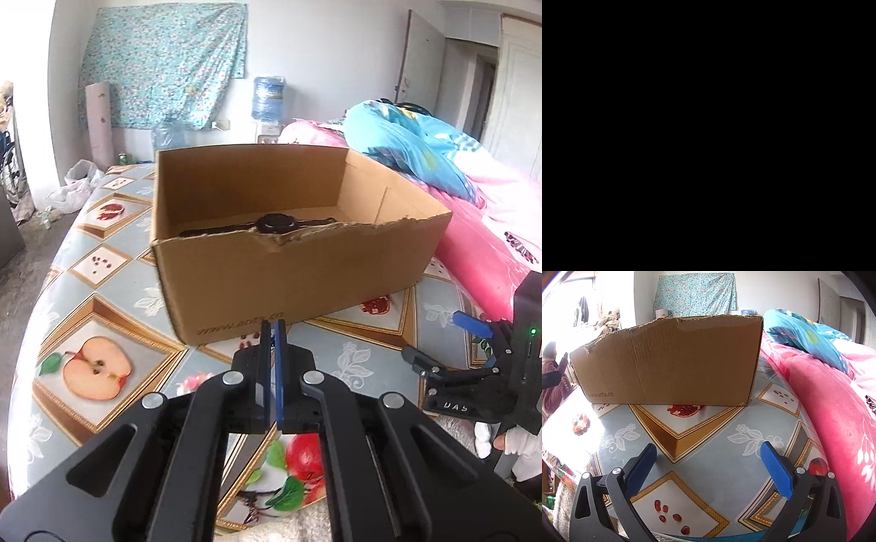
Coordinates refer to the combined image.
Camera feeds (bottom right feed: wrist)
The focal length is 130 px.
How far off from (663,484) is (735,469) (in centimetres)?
6.4

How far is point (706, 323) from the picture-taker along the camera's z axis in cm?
10.0

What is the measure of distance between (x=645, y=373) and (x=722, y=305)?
7.014 ft

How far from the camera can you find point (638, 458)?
82mm

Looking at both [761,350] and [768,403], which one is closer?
[768,403]

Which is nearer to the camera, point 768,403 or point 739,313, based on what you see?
point 768,403

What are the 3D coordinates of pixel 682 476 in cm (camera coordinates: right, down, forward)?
(-2.1, 5.8, 9.9)

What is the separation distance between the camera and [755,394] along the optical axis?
0.18 metres

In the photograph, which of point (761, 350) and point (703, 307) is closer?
point (761, 350)

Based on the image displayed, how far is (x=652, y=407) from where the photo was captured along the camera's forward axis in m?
0.17

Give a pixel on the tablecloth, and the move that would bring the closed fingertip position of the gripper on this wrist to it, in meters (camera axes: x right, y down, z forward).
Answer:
[709,448], offset (0.001, 0.002, -0.008)

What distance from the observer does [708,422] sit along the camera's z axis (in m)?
0.15

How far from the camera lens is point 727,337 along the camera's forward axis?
4.31 inches

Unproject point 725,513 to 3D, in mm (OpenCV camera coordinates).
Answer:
(14, 80, 73)

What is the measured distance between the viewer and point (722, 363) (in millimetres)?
128

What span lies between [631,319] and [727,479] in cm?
203.1

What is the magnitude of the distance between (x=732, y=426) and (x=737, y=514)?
9.4 centimetres

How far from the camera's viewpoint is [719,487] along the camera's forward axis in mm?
91
